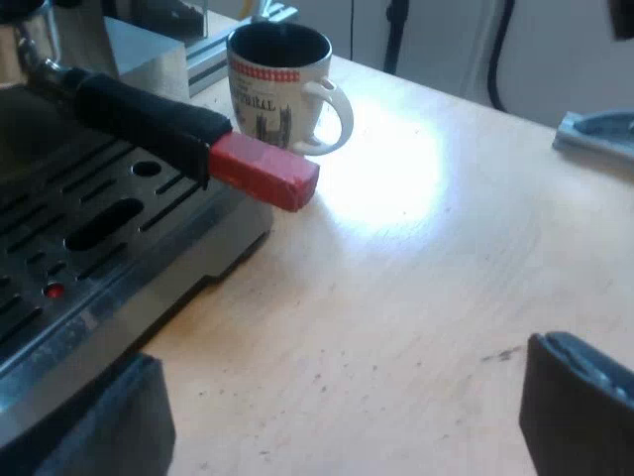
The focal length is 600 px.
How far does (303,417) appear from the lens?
0.34 metres

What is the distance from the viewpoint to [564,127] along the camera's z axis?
0.58 m

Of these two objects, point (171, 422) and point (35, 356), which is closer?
point (171, 422)

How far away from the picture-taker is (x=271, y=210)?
43.8cm

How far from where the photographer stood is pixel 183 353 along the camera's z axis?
1.201 ft

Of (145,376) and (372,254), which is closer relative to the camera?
(145,376)

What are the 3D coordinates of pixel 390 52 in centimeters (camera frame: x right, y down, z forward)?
(12.1, -37.1, 111.3)

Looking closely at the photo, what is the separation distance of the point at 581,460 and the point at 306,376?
0.27m

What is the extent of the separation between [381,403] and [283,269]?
0.408 ft

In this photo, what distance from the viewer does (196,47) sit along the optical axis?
0.61 meters

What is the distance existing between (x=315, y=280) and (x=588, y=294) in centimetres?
19.7

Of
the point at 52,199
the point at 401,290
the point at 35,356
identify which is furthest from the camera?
the point at 401,290

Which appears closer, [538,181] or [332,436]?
[332,436]

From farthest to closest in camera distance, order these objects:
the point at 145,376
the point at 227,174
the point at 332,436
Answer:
the point at 332,436 → the point at 227,174 → the point at 145,376

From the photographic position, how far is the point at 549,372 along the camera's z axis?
10.6 centimetres

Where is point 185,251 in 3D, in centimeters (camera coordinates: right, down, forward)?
(-8.5, -0.1, 36.5)

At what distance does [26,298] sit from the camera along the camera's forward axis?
0.32 m

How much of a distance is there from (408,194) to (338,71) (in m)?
0.22

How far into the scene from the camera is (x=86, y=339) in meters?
0.31

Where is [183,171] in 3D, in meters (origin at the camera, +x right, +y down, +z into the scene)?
(-0.064, -0.037, 0.274)

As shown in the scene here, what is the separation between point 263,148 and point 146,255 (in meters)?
0.12

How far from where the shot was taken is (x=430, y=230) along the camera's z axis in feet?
1.55
